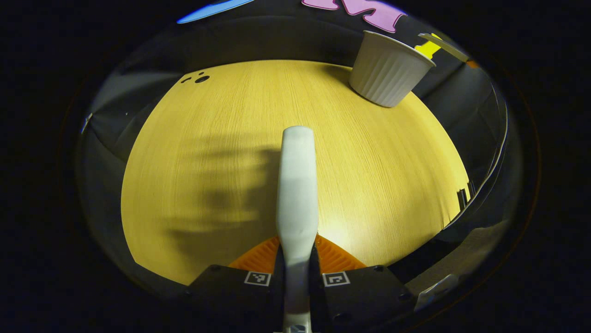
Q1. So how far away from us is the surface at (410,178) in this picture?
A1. 25.9 cm

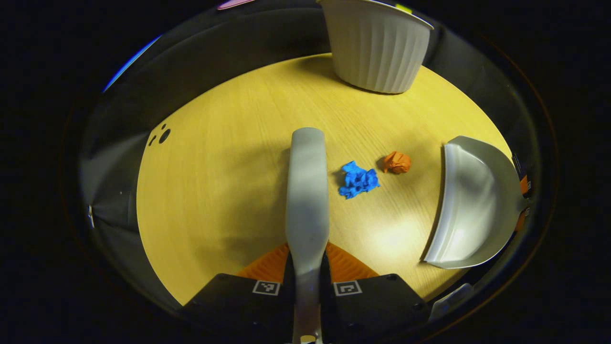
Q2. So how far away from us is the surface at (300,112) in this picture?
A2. 22.1 cm

